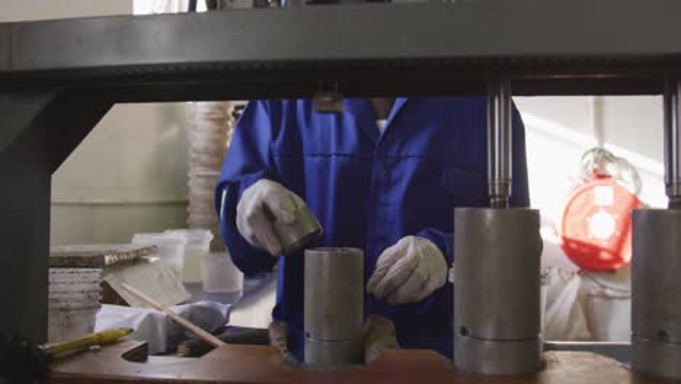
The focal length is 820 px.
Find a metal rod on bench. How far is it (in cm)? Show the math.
Position in the image: (499, 143)
Edge pixels: (499, 80), (499, 207)
Size in the image = 207 − 80 = 127 px
True size ≈ 15.4 cm
Distance = focal length × true size / size in the image = 820 × 15.4 / 127 = 99.4 cm
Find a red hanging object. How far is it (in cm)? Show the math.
Position in the image: (598, 224)
Edge pixels: (592, 269), (606, 176)
Size in the image = √((606 − 592)² + (269 − 176)²) = 94 px
True size ≈ 31.4 cm
Distance = focal length × true size / size in the image = 820 × 31.4 / 94 = 273.9 cm
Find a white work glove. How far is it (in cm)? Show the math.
Position in the image: (408, 271)
Edge pixels: (367, 291), (441, 255)
Size in the image = √((441 − 367)² + (291 − 255)²) = 82 px
True size ≈ 14.0 cm
Distance = focal length × true size / size in the image = 820 × 14.0 / 82 = 140.0 cm
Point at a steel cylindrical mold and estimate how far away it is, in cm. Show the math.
Position in the image: (496, 287)
Edge pixels: (496, 210), (498, 373)
Size in the image = √((498 − 496)² + (373 − 210)²) = 163 px
True size ≈ 19.3 cm
Distance = focal length × true size / size in the image = 820 × 19.3 / 163 = 97.1 cm
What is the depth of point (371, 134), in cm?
165.6
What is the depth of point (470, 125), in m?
1.68
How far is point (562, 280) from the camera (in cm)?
282.7
